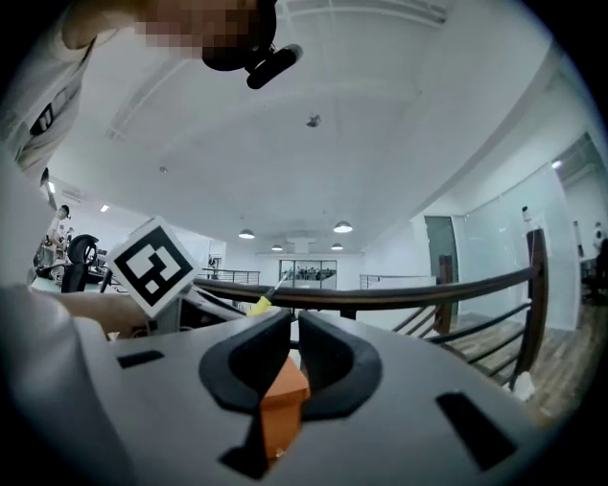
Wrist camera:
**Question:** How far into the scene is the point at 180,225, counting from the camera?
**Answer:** Somewhere near 4.433 m.

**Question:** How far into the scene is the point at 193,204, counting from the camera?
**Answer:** Somewhere near 3.977 m.

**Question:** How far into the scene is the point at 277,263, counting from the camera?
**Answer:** Somewhere near 7.120 m.

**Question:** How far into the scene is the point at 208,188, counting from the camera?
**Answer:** Somewhere near 3.458 m.

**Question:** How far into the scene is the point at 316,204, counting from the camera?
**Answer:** Somewhere near 4.412 m.

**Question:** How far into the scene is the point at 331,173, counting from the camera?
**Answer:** Somewhere near 3.156 m.

